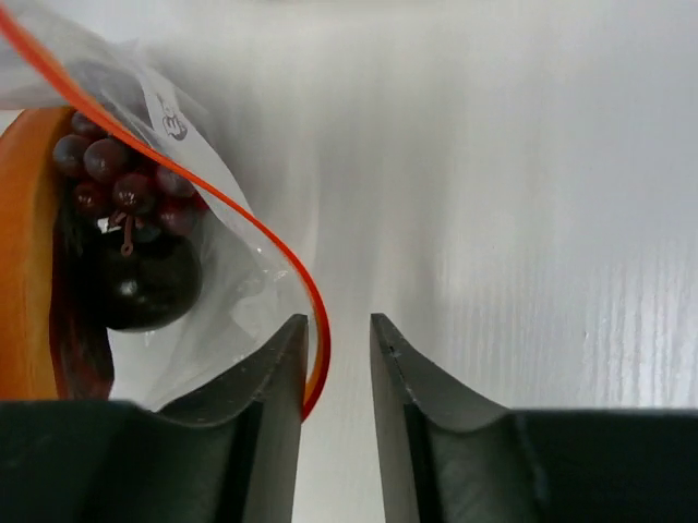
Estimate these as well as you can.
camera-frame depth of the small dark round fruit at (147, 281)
20.5 centimetres
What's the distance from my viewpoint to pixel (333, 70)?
24.4 centimetres
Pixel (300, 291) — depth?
23.9 centimetres
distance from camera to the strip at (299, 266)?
23.9 centimetres
